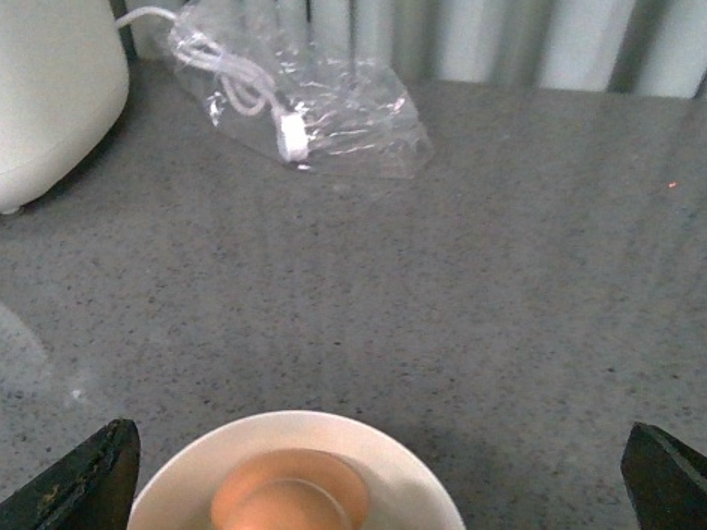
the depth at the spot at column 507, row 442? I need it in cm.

27.5cm.

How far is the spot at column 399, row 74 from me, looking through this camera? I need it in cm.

55.1cm.

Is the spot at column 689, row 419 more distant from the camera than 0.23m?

Yes.

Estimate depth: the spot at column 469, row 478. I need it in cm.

26.1cm.

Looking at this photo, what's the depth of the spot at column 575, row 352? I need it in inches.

12.5in.

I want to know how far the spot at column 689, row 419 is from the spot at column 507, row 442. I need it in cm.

9.1cm.

